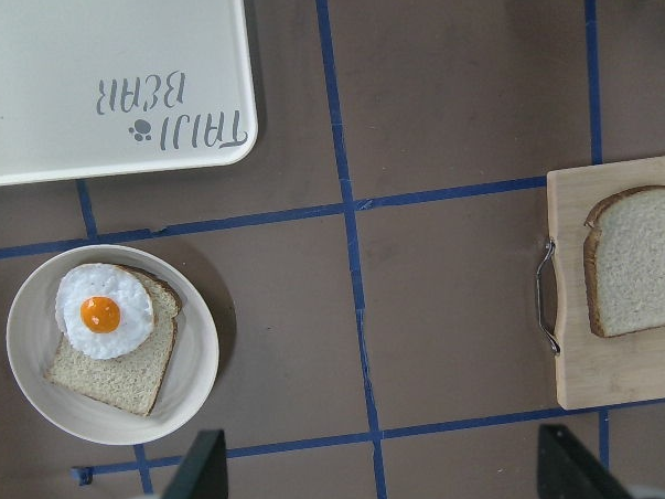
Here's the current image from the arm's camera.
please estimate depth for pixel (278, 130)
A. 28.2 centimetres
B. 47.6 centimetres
B.
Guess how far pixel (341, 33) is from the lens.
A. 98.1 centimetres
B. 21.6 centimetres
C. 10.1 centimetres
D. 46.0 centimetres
D.
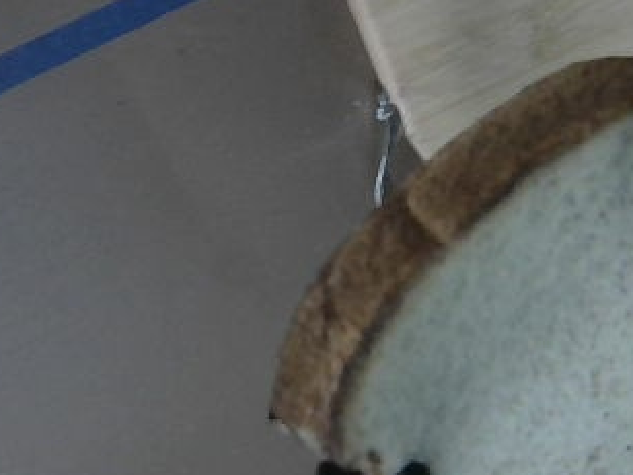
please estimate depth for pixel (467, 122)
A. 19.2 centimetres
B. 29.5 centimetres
B.
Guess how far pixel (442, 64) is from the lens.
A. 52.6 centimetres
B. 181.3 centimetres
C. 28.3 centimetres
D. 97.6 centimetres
C.
